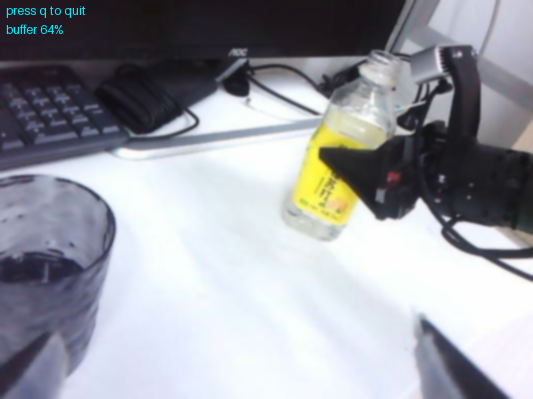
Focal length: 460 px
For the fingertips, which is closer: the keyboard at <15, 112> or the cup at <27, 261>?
The cup
